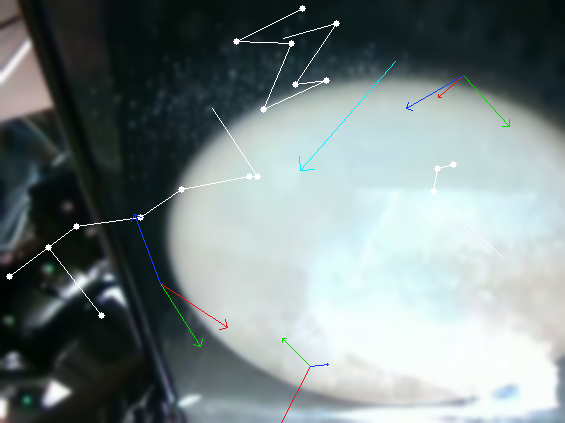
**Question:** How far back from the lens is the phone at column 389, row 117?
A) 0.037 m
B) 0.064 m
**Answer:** B

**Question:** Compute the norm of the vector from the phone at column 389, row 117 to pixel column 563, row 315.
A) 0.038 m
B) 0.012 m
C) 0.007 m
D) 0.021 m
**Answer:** A

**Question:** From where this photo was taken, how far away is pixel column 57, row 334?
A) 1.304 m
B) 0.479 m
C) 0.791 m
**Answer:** B

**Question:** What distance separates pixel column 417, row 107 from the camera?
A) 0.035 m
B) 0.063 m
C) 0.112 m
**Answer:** B

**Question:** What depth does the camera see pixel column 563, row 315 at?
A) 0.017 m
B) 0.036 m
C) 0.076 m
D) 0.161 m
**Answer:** C

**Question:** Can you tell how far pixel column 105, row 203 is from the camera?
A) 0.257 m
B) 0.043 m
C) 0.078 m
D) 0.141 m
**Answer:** C

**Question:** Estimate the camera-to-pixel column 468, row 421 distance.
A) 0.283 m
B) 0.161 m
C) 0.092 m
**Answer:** C

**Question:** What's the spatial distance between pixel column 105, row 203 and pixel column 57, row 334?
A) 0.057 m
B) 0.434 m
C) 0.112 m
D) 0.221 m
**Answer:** B

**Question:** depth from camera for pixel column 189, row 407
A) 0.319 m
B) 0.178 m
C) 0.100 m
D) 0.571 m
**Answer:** C

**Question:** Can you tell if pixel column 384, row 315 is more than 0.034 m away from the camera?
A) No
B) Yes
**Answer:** B

